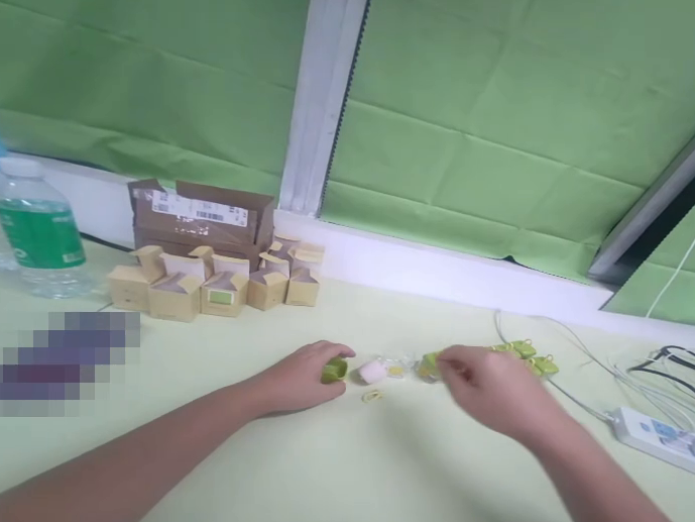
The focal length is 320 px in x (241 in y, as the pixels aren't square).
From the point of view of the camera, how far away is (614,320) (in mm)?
716

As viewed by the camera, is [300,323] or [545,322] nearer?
[300,323]

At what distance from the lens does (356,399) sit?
397mm

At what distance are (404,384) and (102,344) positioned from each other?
1.277ft

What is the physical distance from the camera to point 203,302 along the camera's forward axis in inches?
20.67

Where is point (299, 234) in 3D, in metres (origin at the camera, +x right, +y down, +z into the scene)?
(-0.099, -0.073, 0.758)

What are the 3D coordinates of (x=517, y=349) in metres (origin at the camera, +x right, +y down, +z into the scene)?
(0.296, 0.205, 0.502)

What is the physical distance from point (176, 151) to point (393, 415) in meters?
0.781

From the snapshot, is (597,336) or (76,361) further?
(597,336)

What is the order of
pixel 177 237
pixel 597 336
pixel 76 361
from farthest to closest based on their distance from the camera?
pixel 597 336 → pixel 177 237 → pixel 76 361

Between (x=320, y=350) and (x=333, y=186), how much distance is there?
488mm

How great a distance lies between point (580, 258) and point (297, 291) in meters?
0.702

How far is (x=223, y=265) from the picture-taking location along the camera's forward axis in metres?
0.542

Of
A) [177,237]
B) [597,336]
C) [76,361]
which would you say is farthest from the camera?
[597,336]

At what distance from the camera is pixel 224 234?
21.66 inches

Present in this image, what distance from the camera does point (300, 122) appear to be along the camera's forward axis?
659 mm

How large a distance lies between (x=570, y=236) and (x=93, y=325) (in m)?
0.933

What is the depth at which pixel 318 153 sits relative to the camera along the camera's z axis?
26.82 inches

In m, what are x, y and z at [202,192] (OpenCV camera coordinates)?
(-0.242, -0.152, 0.636)

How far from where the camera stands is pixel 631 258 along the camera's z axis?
0.696 m

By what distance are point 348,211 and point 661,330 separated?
0.907m

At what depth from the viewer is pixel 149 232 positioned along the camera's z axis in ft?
1.790
